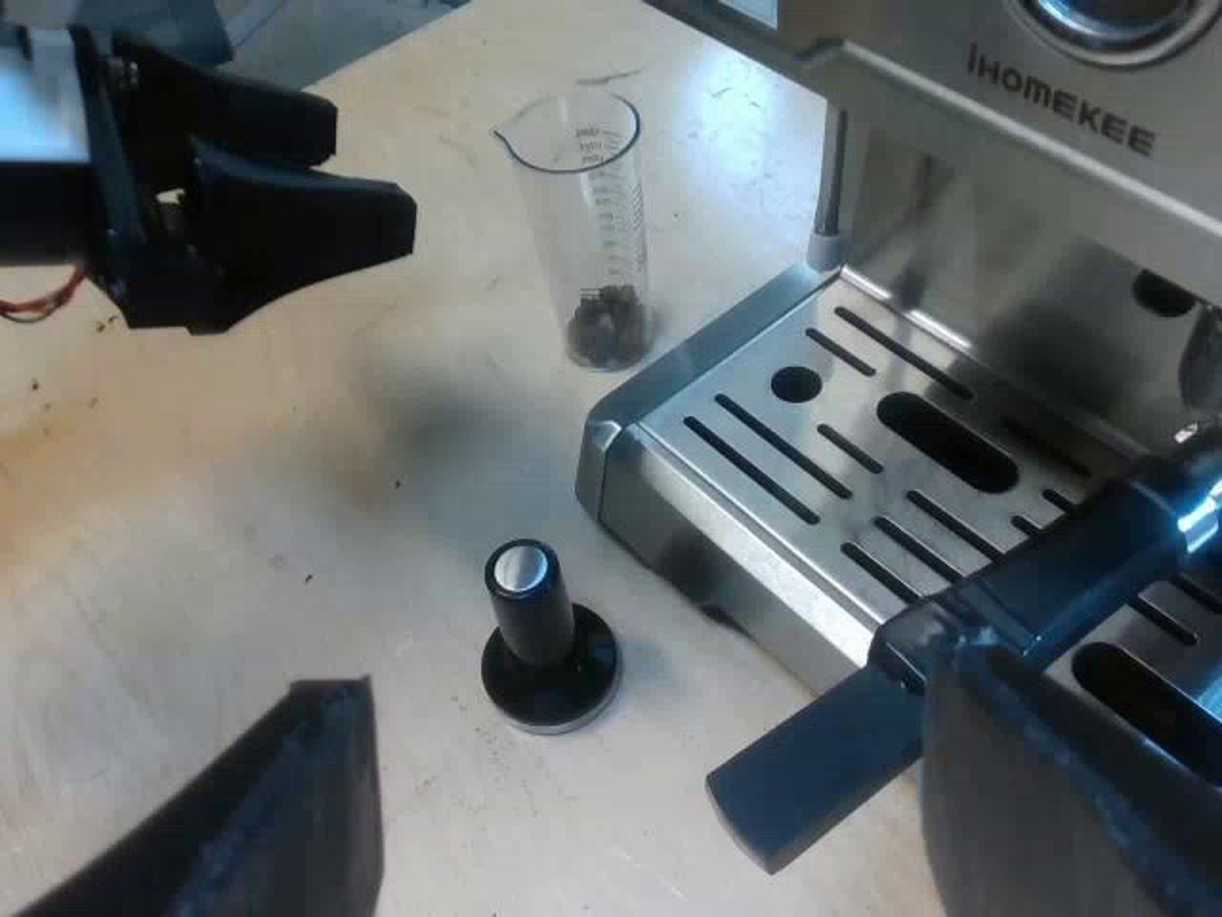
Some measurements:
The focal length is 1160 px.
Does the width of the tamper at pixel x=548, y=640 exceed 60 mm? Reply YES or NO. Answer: NO
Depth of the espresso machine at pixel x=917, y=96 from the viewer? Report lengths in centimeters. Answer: approximately 23.2 cm
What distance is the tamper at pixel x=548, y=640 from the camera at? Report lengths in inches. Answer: approximately 15.7 in
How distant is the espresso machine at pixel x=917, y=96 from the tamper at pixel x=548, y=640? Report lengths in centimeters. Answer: approximately 22.8 cm
